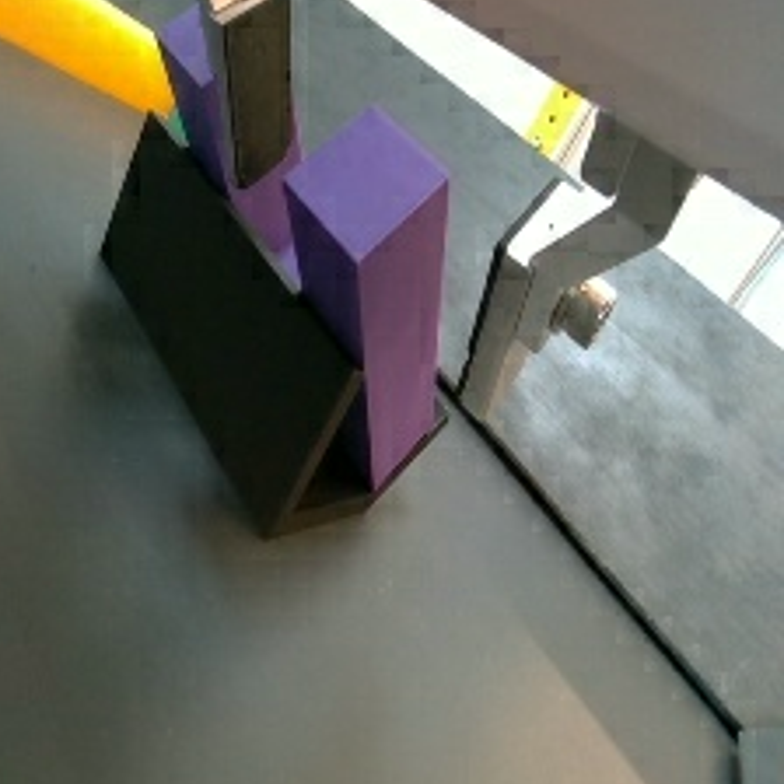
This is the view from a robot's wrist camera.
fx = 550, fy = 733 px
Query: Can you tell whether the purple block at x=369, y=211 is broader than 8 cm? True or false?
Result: false
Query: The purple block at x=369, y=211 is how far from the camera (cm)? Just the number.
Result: 13.1
